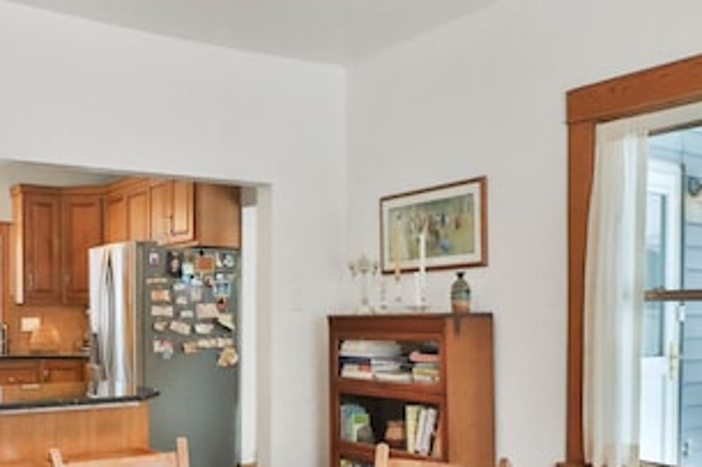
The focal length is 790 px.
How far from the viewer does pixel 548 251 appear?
3685 mm

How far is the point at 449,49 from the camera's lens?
4.25m

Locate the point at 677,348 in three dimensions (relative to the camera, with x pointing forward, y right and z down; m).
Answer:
(3.35, 1.31, 0.48)

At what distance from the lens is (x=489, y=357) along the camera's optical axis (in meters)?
3.83

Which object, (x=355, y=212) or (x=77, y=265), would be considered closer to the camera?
(x=355, y=212)

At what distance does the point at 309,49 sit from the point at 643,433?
264cm

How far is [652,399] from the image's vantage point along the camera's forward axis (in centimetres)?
338

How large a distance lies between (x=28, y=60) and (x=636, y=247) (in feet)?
9.38

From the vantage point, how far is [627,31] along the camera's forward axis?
11.5 feet

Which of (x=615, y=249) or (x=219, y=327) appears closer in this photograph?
(x=615, y=249)

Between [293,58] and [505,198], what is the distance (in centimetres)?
159

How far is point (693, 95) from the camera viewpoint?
10.6 ft

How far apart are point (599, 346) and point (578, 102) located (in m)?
1.05

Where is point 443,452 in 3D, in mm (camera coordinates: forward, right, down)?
(3622, 418, 1008)

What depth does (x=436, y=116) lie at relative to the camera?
4295 mm

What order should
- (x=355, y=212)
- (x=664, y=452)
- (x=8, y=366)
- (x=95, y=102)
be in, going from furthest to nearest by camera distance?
(x=8, y=366)
(x=355, y=212)
(x=95, y=102)
(x=664, y=452)

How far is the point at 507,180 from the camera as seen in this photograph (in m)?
3.90

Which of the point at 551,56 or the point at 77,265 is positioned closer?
the point at 551,56

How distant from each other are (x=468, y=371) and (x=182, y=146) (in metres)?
1.89

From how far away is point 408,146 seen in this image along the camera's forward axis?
4.45m

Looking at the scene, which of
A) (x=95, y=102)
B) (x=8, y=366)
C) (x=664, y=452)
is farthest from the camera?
(x=8, y=366)

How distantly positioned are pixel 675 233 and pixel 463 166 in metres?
1.09

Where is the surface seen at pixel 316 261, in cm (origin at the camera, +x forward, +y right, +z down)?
(473, -21, 17)
